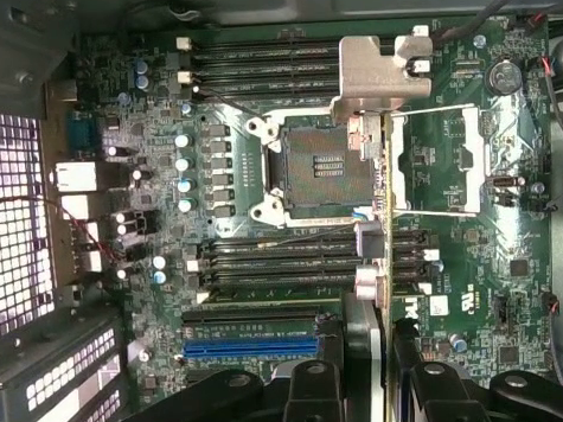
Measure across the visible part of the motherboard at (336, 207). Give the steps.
Real span ≈ 29.0 cm
Opposite edges: (95, 222), (548, 194)
Span in the image = sqrt((548 - 95)^2 + (222 - 194)^2) = 454 px
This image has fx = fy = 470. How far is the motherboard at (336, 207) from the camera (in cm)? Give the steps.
Distance from the camera = focal length * real span / span in the image = 470 * 29.0 / 454 = 30.0 cm
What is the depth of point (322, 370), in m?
0.109
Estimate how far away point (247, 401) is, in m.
0.096
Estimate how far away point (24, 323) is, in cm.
24.6
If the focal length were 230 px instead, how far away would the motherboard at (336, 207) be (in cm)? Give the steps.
Distance from the camera = focal length * real span / span in the image = 230 * 29.0 / 454 = 14.7 cm
